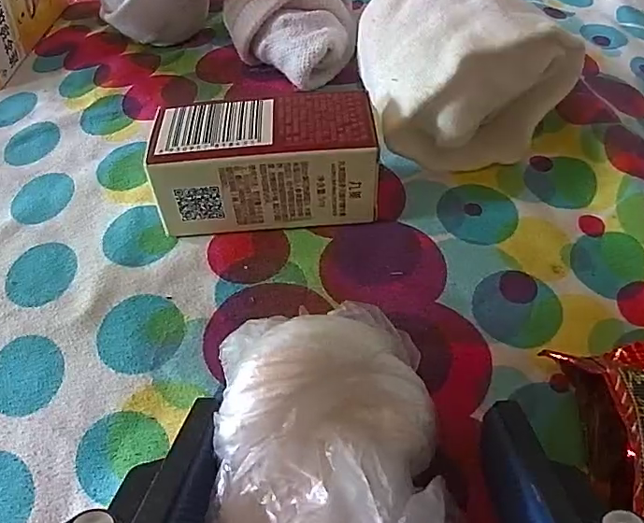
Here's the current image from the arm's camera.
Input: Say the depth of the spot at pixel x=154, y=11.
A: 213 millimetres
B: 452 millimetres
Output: A
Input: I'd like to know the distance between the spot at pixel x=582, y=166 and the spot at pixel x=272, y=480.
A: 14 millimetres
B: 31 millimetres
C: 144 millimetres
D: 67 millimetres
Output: C
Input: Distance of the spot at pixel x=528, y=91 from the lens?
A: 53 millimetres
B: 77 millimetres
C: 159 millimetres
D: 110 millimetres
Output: C
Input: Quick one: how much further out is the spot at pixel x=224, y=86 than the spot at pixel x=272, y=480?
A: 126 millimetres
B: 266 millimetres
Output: A
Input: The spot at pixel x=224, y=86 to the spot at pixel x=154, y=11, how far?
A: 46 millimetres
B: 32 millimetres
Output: A
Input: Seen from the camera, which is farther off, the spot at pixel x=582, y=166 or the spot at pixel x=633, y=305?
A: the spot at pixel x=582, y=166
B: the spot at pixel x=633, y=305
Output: A
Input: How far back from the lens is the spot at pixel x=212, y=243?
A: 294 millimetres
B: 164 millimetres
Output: B
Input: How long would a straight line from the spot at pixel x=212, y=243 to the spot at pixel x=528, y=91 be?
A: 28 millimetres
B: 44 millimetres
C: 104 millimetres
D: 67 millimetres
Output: C
